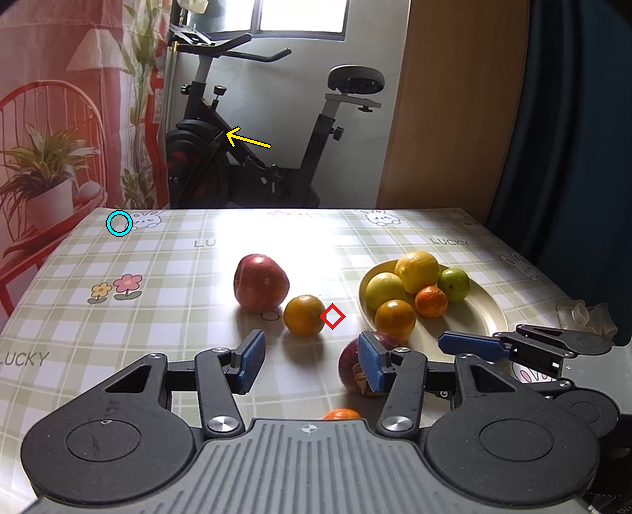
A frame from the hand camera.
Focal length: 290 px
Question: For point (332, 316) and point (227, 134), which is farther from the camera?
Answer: Point (227, 134)

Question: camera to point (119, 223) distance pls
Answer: 44.0 cm

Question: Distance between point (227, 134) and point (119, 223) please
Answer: 76.0 cm

